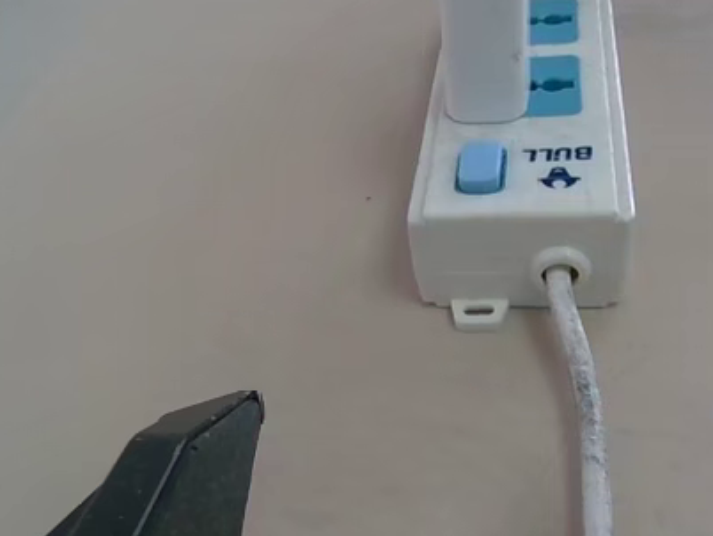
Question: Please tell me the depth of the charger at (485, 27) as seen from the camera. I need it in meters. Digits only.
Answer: 0.181

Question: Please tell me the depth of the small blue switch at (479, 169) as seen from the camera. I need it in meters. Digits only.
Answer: 0.185

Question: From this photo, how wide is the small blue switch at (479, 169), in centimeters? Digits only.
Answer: 1.3

